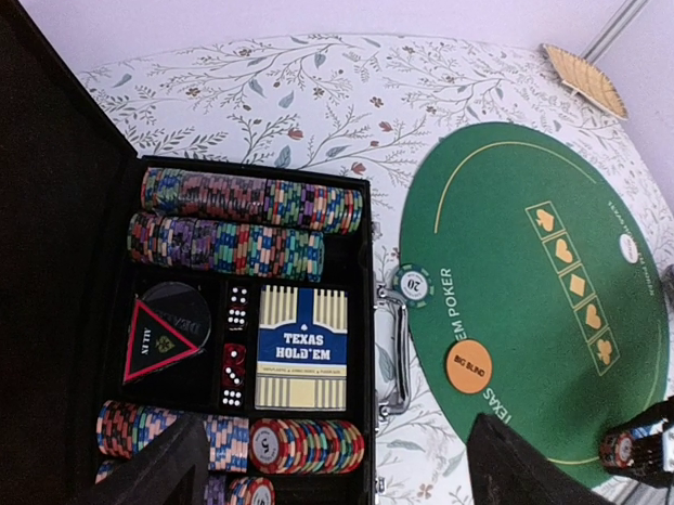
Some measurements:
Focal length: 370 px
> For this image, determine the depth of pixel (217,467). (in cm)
20.5
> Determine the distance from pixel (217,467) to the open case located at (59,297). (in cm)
15.3
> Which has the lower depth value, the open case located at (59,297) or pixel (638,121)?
open case located at (59,297)
